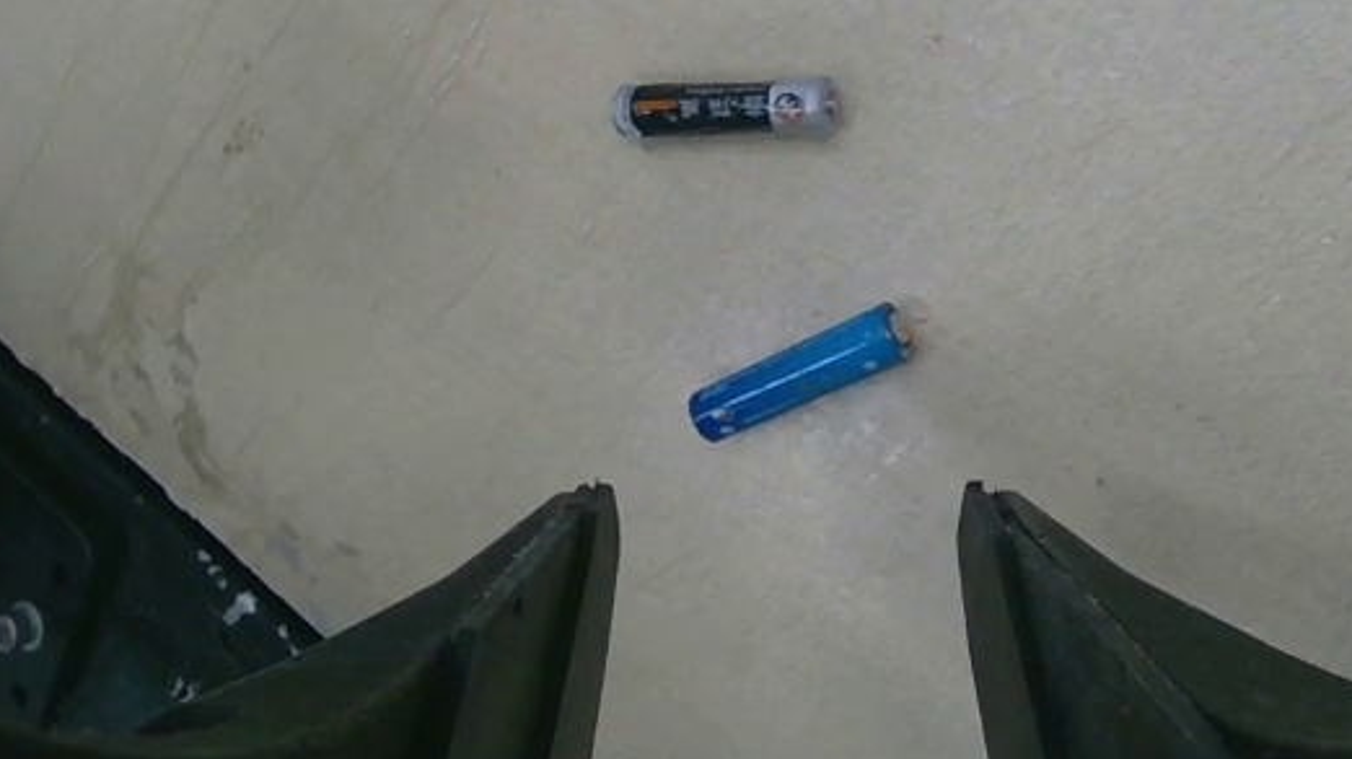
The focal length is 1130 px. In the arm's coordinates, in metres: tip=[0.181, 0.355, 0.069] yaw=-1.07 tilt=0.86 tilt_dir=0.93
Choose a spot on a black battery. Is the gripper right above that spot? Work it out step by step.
Black battery: pixel (726, 110)
Going straight down, the gripper lands at: (928, 438)
Gap right in the picture: about -0.033 m
Gap up in the picture: about 0.058 m
Picture right, in the arm's axes = (cos(yaw), sin(yaw)) = (cos(-1.07), sin(-1.07)) = (0.480, -0.877)
Picture up, in the arm's axes = (-sin(yaw), cos(yaw)) = (0.877, 0.480)
Move = gap right * picture right + gap up * picture up = -0.033 * (0.480, -0.877) + 0.058 * (0.877, 0.480) = (0.035, 0.057) m
Target = tip + move = (0.181, 0.355) + (0.035, 0.057) = (0.216, 0.412) m
Distance to move = sqrt(0.035^2 + 0.057^2) = 0.067 m
Lined up (within 0.02 m)? 0.067 >= 0.02, so no
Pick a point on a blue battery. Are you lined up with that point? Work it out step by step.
Blue battery: pixel (799, 374)
Going straight down, the gripper lands at: (928, 438)
Gap right in the picture: about -0.020 m
Gap up in the picture: about 0.011 m
Picture right, in the arm's axes = (cos(yaw), sin(yaw)) = (cos(-1.07), sin(-1.07)) = (0.480, -0.877)
Picture up, in the arm's axes = (-sin(yaw), cos(yaw)) = (0.877, 0.480)
Move = gap right * picture right + gap up * picture up = -0.020 * (0.480, -0.877) + 0.011 * (0.877, 0.480) = (0.000, 0.023) m
Target = tip + move = (0.181, 0.355) + (0.000, 0.023) = (0.181, 0.378) m
Distance to move = sqrt(0.000^2 + 0.023^2) = 0.023 m
Lined up (within 0.02 m)? 0.023 >= 0.02, so no
